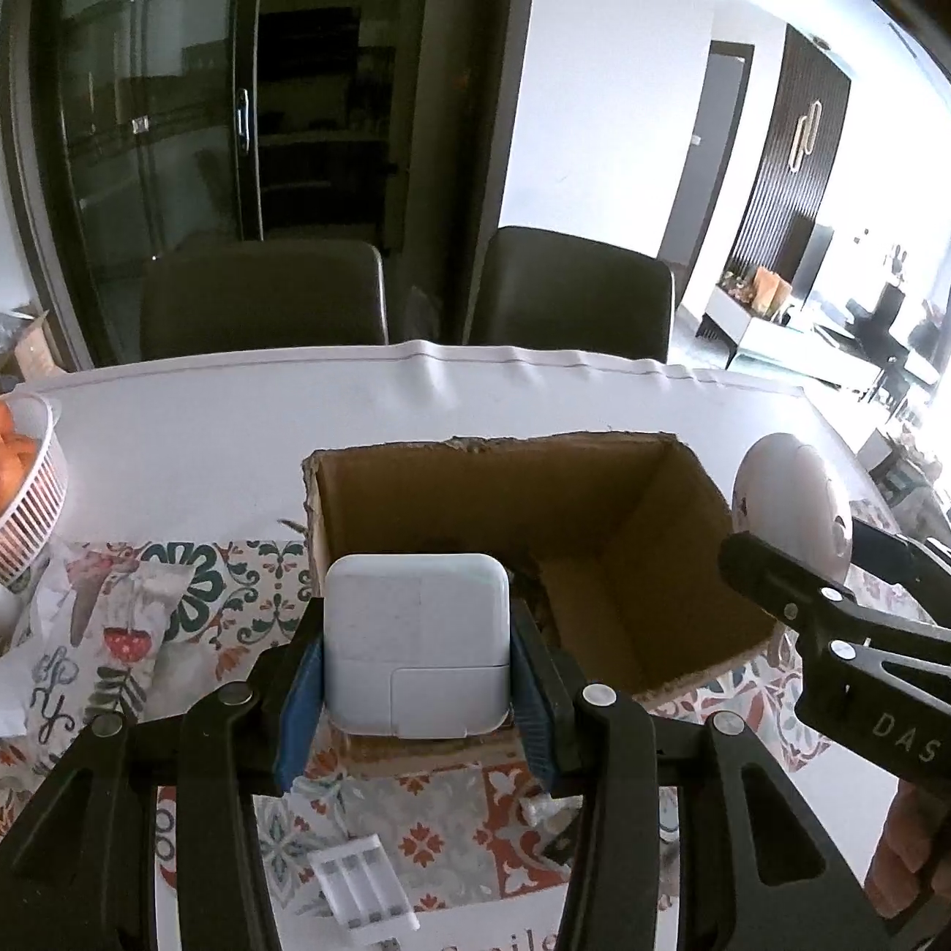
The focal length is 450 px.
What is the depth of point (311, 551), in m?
0.186
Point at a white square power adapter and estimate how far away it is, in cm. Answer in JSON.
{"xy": [418, 644], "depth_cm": 9.6}
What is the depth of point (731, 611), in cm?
21.5
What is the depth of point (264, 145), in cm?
105.0
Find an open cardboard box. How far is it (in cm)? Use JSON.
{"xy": [641, 557], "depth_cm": 30.7}
